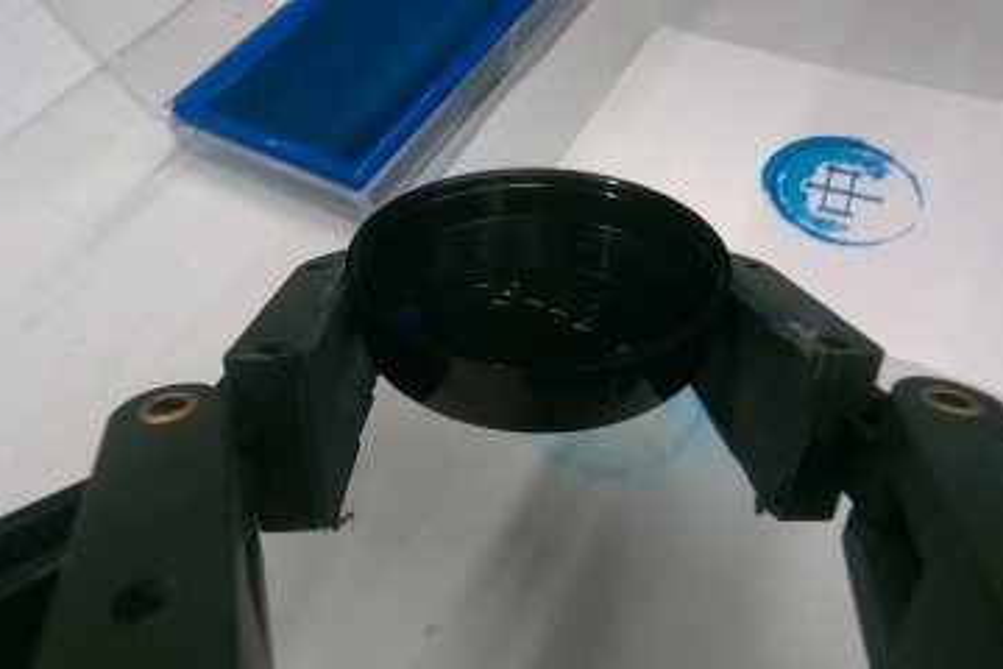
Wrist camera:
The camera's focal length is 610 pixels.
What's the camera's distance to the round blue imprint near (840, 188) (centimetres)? 17.2
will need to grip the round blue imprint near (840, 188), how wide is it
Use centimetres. 4.1
